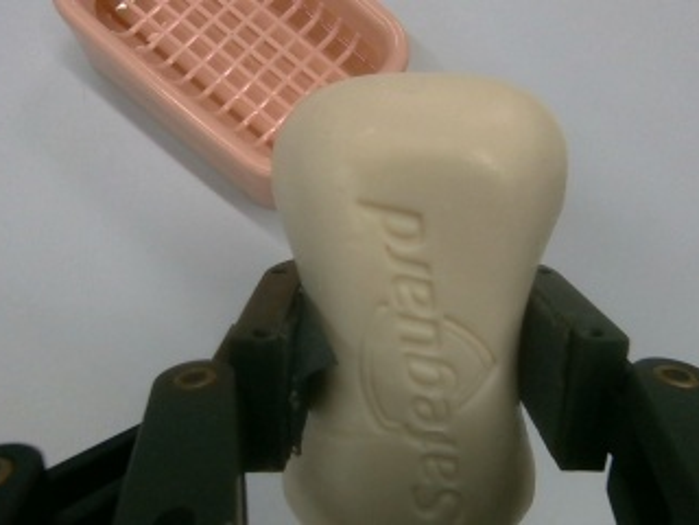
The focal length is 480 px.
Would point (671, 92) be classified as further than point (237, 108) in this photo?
Yes

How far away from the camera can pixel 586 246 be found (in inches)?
8.17

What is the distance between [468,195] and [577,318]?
1.07 inches

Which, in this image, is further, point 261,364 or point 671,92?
point 671,92

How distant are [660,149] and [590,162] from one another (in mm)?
36

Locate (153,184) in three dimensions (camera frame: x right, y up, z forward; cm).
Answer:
(-8.0, 3.2, 19.6)

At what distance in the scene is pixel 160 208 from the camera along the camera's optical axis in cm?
19.5

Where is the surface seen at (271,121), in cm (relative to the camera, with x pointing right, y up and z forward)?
(-3.1, 5.6, 18.9)

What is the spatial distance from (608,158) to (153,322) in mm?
210

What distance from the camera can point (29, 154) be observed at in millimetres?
195

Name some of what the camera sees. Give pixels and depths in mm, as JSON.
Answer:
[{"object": "dish", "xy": [230, 66], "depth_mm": 192}]

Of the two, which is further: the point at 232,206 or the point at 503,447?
the point at 232,206

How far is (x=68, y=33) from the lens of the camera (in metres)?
0.202

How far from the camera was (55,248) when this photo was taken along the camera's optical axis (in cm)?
19.0

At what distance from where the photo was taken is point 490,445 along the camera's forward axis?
77 mm

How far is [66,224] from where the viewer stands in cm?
19.2

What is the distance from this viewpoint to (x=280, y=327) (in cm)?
7.4

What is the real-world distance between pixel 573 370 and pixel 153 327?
16.2 centimetres
